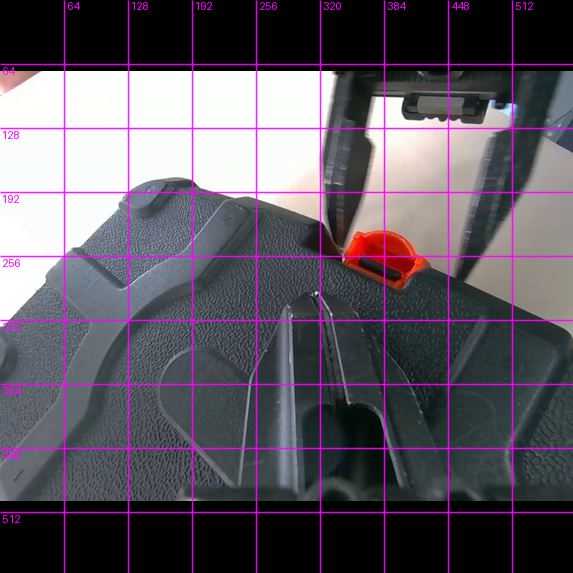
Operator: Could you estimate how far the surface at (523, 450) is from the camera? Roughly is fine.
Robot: approx. 8 centimetres
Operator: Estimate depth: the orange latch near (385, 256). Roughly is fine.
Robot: approx. 13 centimetres
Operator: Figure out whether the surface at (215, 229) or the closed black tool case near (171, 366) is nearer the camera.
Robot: the closed black tool case near (171, 366)
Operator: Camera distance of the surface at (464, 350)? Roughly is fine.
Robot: approx. 9 centimetres
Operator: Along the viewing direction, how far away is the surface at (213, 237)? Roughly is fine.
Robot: approx. 13 centimetres
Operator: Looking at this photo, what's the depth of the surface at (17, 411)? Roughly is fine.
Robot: approx. 13 centimetres
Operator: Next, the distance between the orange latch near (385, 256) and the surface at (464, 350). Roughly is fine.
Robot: approx. 5 centimetres
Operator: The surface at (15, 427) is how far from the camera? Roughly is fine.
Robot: approx. 12 centimetres
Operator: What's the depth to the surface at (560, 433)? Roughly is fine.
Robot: approx. 8 centimetres
